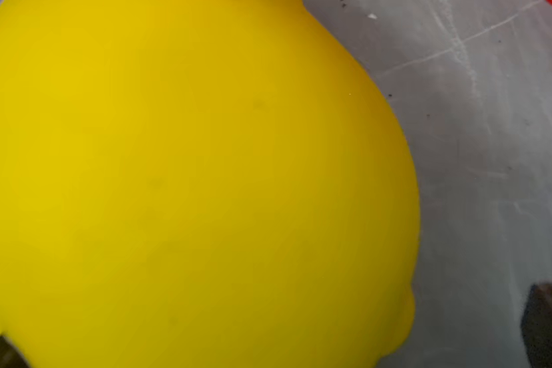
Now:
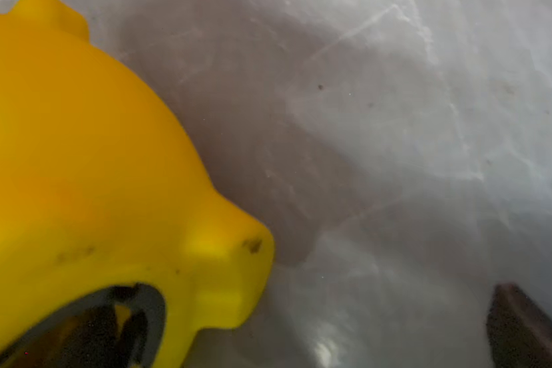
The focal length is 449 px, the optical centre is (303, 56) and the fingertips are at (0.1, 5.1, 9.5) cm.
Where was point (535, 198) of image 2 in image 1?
[537, 195]
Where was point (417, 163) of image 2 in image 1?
[459, 161]
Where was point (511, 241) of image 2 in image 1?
[519, 220]
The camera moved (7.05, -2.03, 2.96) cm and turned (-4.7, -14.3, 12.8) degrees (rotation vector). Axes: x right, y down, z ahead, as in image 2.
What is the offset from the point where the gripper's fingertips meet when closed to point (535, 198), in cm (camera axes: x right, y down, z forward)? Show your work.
In image 1: (537, 195)
Lens distortion: small
Corrected for the turn = (537, 195) rotated by (4.7, 14.3, -12.8) degrees = (725, 100)
Shift in x = 725 - 535 = 190 px
Pixels from centre = 725 - 303 = 422 px
Depth = (focal length × move right - pixels from centre × move ahead) / shift = (449 × 7.05 - 422 × 2.96) / 190 = (3165.45 - 1249.12) / 190 = 1916.33 / 190 = 10.1 cm
Right of the camera ≈ 5.2 cm
Down from the camera ≈ 3.0 cm
Offset = (right, down, depth) - fingertips = (5.2, 3.0, 10.1) - (0.1, 5.1, 9.5) = (5.1, -2.1, 0.6) cm
Between the fingers? no
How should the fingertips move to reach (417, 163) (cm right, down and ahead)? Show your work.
In image 1: (459, 161)
Lens distortion: small
Corrected for the turn = (459, 161) rotated by (4.7, 14.3, -12.8) degrees = (614, 80)
Shift in x = 614 - 417 = 197 px
Pixels from centre = 614 - 303 = 311 px
Depth = (focal length × move right - pixels from centre × move ahead) / shift = (449 × 7.05 - 311 × 2.96) / 197 = (3165.45 - 920.56) / 197 = 2244.89 / 197 = 11.4 cm
Right of the camera ≈ 2.9 cm
Down from the camera ≈ 2.5 cm
Offset = (right, down, depth) - fingertips = (2.9, 2.5, 11.4) - (0.1, 5.1, 9.5) = (2.8, -2.6, 1.9) cm
Between the fingers? no
